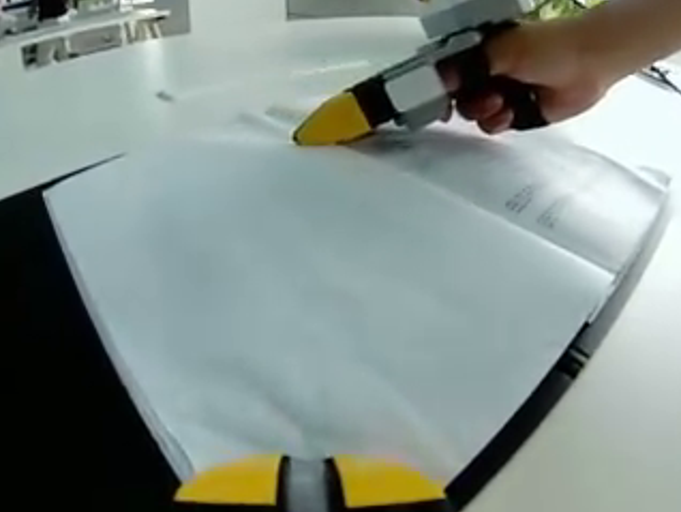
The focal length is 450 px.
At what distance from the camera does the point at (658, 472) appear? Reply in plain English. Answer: It's about 11.5 centimetres away.
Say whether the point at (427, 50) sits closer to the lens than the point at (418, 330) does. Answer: Nope.
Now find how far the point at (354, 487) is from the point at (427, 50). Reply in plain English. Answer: My estimate is 28.3 centimetres.
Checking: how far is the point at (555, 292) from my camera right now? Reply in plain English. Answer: The point at (555, 292) sits about 18.0 centimetres away.
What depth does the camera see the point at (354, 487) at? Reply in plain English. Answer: It's roughly 9.1 centimetres from the lens.
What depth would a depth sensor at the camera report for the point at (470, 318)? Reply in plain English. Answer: 17.2 centimetres, roughly.
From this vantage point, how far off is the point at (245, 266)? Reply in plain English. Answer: Approximately 20.0 centimetres.
